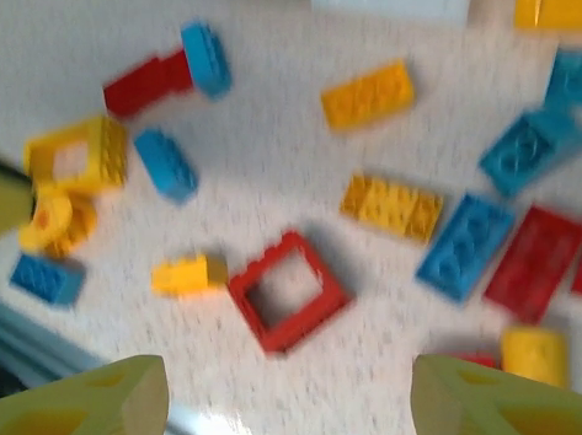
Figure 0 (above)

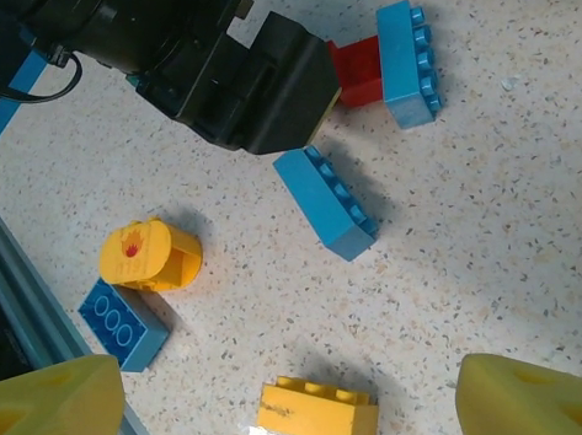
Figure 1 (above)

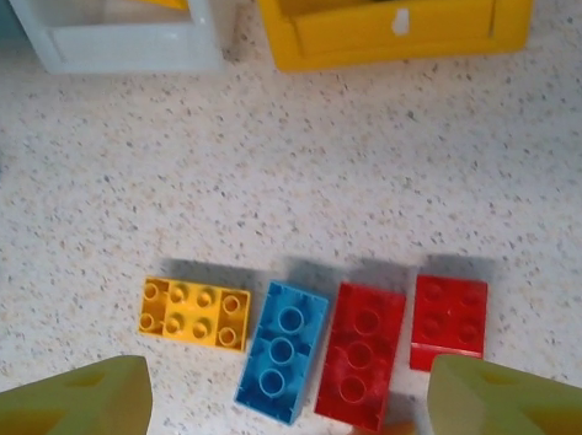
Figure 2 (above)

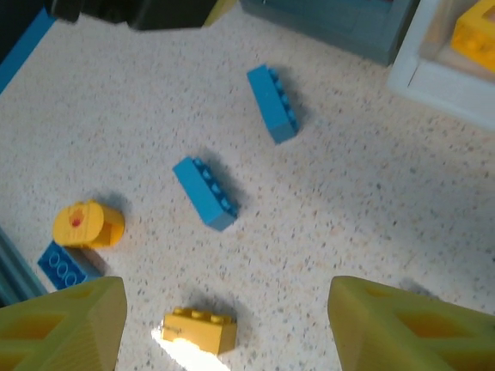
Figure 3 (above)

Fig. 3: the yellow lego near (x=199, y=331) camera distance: 9.4 in.
